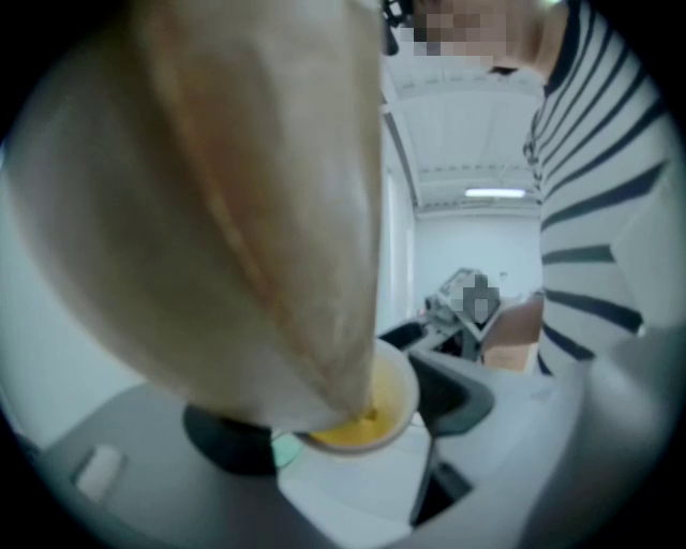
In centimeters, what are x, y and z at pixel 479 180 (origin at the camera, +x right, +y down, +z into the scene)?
(234.0, -160.3, 207.0)

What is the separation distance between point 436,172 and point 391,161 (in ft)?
4.056

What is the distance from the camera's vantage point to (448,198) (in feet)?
10.332

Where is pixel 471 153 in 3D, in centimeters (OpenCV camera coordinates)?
(192.9, -181.9, 173.3)

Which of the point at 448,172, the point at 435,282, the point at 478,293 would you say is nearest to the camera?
the point at 478,293

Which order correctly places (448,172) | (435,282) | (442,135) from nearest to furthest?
(442,135) → (448,172) → (435,282)

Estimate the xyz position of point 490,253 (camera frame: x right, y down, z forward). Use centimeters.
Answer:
(318.7, -43.2, 279.9)

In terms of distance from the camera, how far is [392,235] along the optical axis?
163.1cm

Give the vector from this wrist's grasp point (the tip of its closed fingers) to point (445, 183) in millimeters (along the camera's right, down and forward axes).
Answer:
(1775, -1631, 2248)

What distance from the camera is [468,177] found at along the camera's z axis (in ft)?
6.871

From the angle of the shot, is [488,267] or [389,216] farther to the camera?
[488,267]

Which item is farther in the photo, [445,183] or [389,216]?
[445,183]

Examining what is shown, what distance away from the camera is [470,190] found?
2368 millimetres

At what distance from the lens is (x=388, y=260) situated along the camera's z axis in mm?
1431

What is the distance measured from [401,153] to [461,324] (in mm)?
2577

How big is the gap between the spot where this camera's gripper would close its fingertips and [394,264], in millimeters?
1616

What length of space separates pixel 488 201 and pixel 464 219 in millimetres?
706

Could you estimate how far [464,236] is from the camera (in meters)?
3.160

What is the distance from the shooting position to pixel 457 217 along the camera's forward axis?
330.3 cm

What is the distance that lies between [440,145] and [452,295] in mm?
2695

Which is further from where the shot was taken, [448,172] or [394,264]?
[448,172]

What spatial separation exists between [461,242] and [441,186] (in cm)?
139.1

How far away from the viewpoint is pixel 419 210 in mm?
3631

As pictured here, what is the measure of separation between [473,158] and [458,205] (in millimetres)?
1593

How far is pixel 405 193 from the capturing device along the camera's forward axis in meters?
2.610
